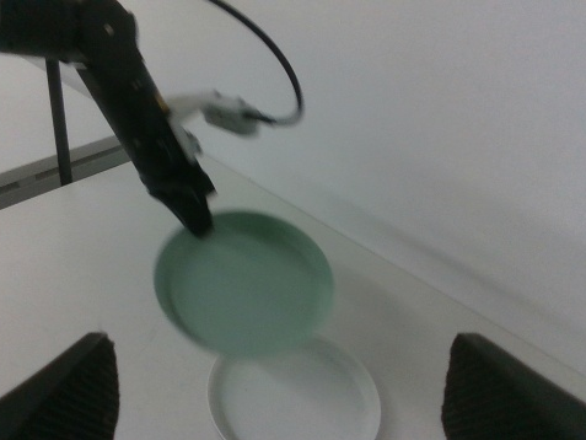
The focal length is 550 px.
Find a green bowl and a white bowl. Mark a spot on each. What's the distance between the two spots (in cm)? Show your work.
Green bowl: pixel (248, 284), depth ≈ 56.8 cm
White bowl: pixel (294, 396), depth ≈ 59.3 cm
Difference in the image plane ≈ 13.1 cm
Depth difference = 59.3 − 56.8 = 2.5 cm
Straight-line distance = √(difference in the image plane² + depth difference²) = √(13.1² + 2.5²) = 13.3 cm
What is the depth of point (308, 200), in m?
0.86
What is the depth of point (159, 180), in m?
0.52
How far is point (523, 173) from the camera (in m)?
0.61
